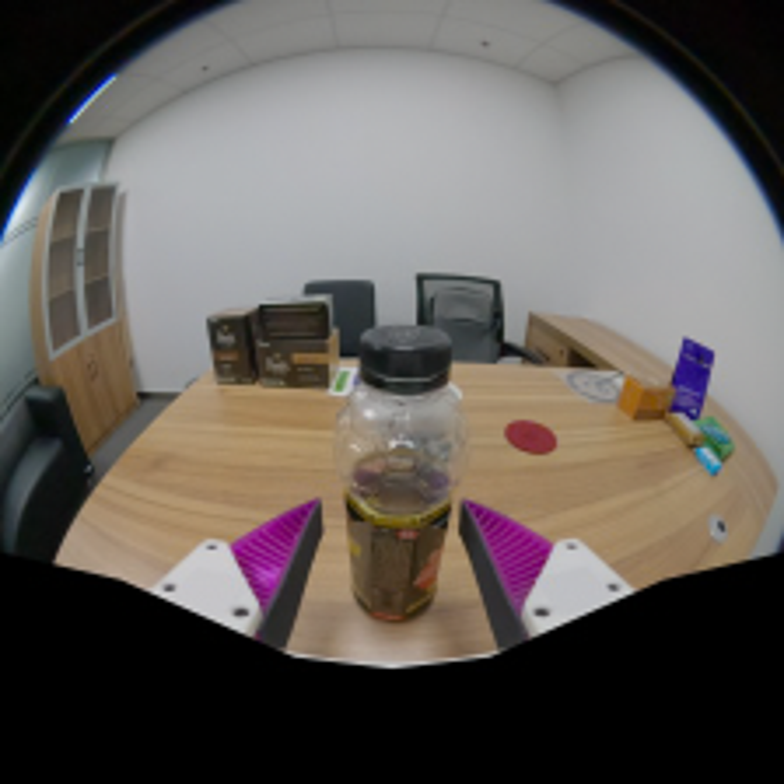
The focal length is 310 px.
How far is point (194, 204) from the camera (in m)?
1.331
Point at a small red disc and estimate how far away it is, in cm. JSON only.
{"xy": [530, 435], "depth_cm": 45.7}
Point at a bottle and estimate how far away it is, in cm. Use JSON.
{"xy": [400, 439], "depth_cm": 12.7}
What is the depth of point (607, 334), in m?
1.199
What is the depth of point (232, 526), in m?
0.276
